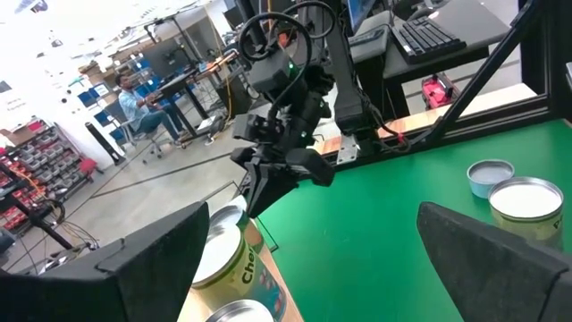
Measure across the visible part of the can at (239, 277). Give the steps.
Real size ≈ 5.9 cm
Opposite edges: (204, 303), (261, 262)
Apparent size = √((261 − 204)² + (303 − 262)²) = 70 px
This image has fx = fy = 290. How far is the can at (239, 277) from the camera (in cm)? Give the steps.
Distance from the camera = focal length × real size / apparent size = 290 × 5.9 / 70 = 24.4 cm
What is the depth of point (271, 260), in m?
0.371
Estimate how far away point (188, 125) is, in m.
4.613
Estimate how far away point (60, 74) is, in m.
4.773
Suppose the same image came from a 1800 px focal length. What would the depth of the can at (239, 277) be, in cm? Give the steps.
Distance from the camera = focal length × real size / apparent size = 1800 × 5.9 / 70 = 151.7 cm
